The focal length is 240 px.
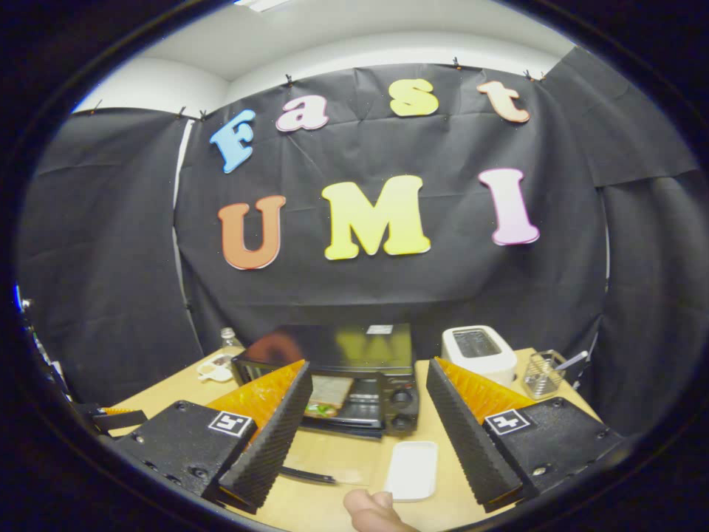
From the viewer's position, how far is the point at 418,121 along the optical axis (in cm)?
73.1

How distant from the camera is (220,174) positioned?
0.870 m

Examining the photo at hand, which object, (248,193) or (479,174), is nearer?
(479,174)

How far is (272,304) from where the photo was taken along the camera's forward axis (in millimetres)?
856

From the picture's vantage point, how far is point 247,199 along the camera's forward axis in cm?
85.4

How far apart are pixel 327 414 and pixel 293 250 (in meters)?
0.624

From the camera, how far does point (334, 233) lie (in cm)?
81.5

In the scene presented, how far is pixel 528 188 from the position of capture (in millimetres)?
632

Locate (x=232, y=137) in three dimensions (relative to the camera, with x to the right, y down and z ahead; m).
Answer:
(-0.563, -0.672, 0.830)

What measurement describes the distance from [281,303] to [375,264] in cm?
38.2

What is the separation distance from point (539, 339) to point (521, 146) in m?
0.828

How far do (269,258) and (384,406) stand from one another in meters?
0.701

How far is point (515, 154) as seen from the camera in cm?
63.4

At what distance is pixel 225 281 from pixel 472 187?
1024 mm

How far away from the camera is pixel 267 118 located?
818 mm

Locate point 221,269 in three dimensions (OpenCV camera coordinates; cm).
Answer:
(-55.7, 1.3, 88.4)

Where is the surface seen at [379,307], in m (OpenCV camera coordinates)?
(0.085, 0.155, 0.781)

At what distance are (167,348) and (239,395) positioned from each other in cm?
96.7

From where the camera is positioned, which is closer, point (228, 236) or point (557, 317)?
point (557, 317)

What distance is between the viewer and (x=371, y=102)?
76.4 centimetres

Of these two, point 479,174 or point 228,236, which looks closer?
point 479,174
